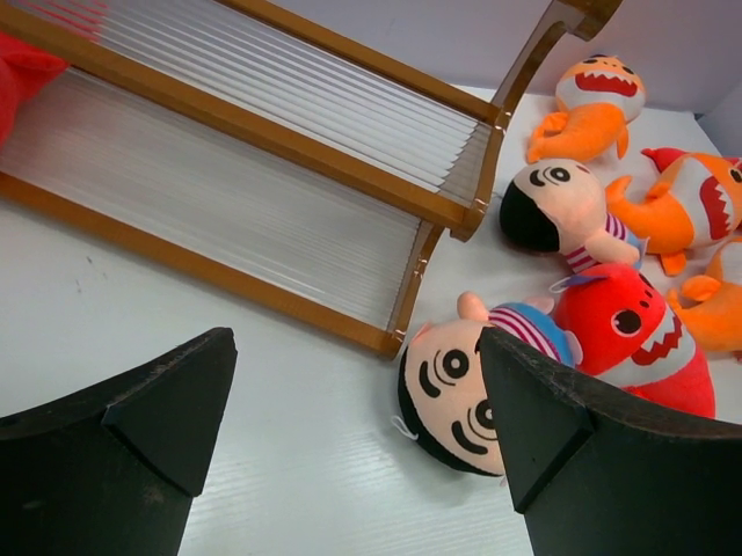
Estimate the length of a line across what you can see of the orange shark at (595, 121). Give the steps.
True size ≈ 11.1 cm
Edges: (558, 103), (628, 138)
Size in pixels = √((628 − 558)² + (138 − 103)²) = 78 px
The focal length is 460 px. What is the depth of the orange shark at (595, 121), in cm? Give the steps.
Distance = focal length × true size ÷ size in pixels = 460 × 11.1 ÷ 78 = 65.5 cm
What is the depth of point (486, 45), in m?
0.629
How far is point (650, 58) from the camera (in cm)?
70.9
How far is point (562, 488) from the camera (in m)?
0.086
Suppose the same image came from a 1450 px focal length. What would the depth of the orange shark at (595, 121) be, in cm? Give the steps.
Distance = focal length × true size ÷ size in pixels = 1450 × 11.1 ÷ 78 = 206.3 cm
